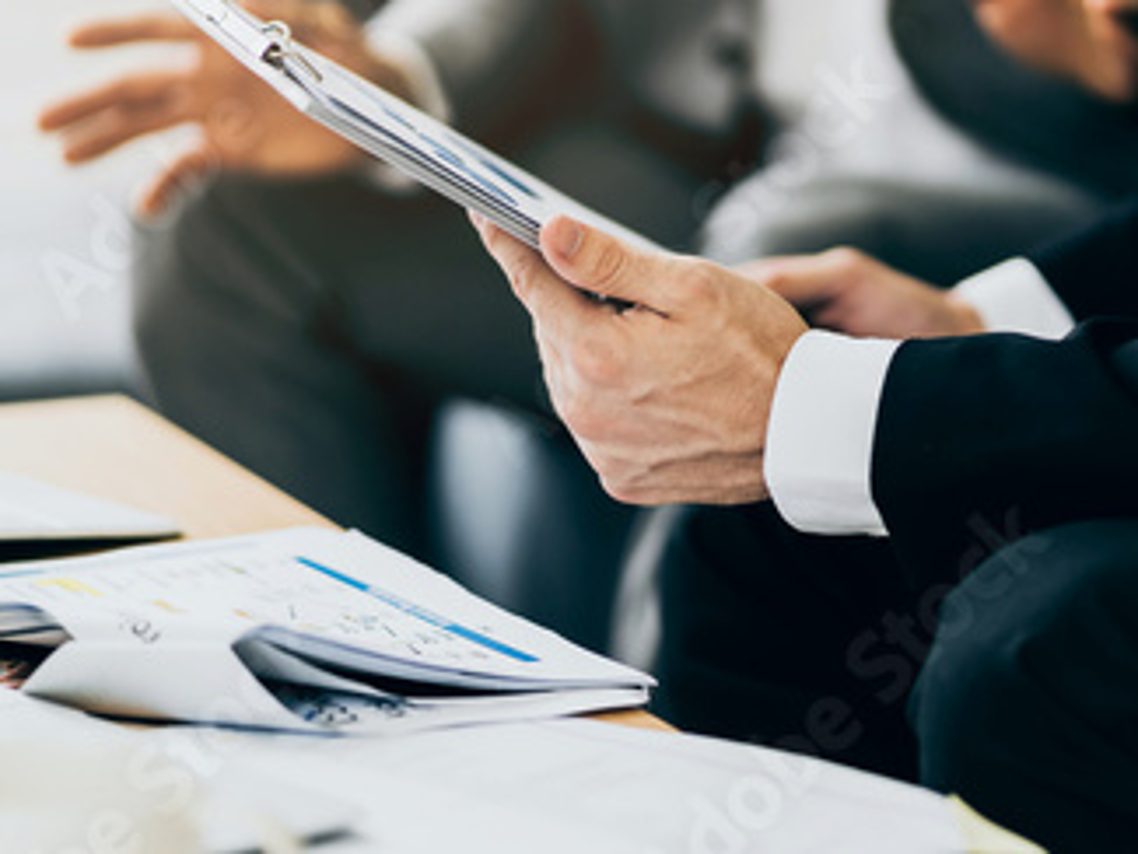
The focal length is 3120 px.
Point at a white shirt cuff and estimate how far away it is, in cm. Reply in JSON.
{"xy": [828, 435], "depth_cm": 128.9}
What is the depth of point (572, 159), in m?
1.923
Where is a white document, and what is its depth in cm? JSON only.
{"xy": [376, 113], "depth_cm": 120.2}
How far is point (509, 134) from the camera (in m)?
1.912
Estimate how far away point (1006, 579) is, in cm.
126.4
